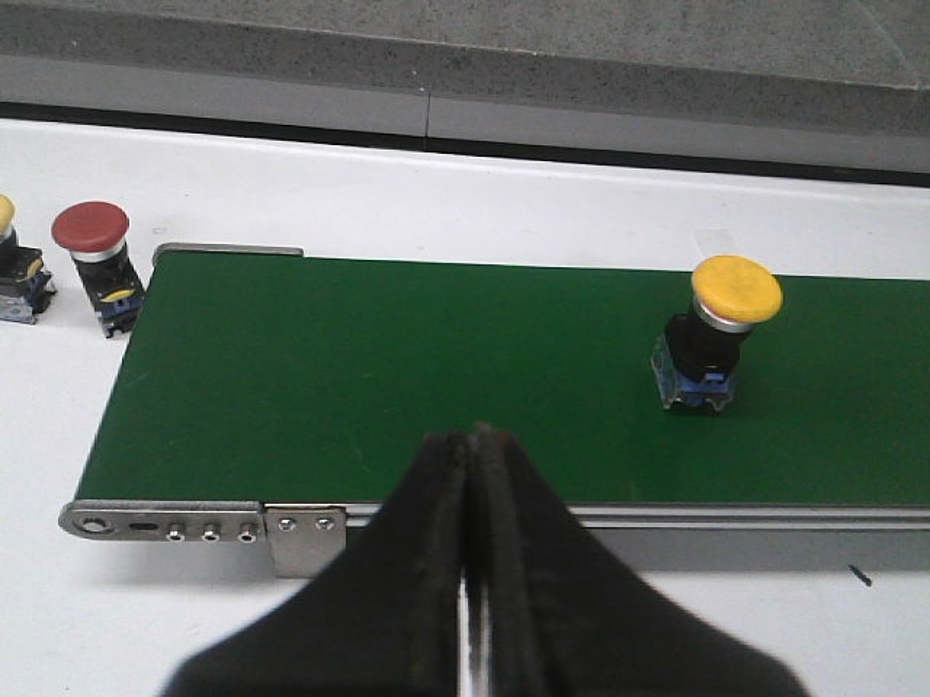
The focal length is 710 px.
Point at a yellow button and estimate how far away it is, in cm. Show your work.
Pixel: (734, 286)
Endpoints: (693, 289), (779, 289)
Span in the image = 779 - 693 = 86 px
True span ≈ 3.6 cm
Distance from the camera = focal length × true span / span in the image = 710 × 3.6 / 86 = 29.7 cm
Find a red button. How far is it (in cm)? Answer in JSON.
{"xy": [92, 225], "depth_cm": 38.8}
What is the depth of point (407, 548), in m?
0.080
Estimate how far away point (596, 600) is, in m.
0.070
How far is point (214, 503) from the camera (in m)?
0.294
